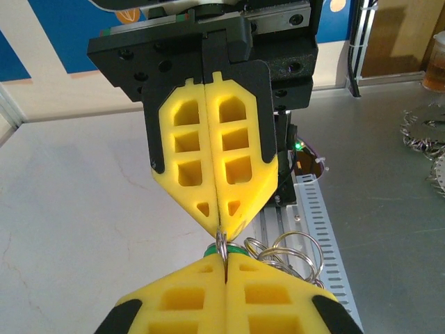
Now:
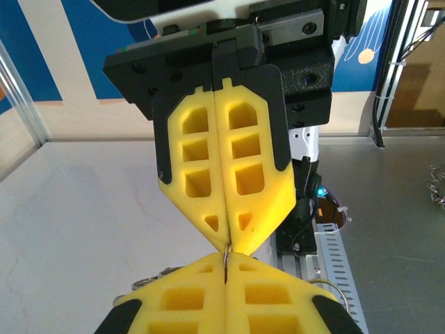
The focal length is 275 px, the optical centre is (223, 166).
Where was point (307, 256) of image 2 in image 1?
[287, 206]
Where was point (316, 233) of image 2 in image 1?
[296, 184]
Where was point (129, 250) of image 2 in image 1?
[118, 219]
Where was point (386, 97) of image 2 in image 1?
[360, 45]
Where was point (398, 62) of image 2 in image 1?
[369, 7]
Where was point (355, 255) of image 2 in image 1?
[332, 201]
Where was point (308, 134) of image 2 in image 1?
hidden
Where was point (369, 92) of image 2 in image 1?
[343, 42]
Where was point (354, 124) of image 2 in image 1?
[331, 76]
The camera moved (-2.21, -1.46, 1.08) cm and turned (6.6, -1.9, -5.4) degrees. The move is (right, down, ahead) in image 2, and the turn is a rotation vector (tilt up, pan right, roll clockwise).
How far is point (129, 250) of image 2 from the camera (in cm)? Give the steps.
Match in image 1: (118, 219)
Lens distortion: small
Without the rotation = (118, 219) rotated by (-6.6, 1.9, 5.4) degrees = (120, 242)
Shift in x = 120 - 129 = -9 px, too small to triangulate
Depth ≈ 51.5 cm
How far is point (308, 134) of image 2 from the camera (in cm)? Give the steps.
Match in image 1: hidden, so can't triangulate
Depth ≈ 43.2 cm
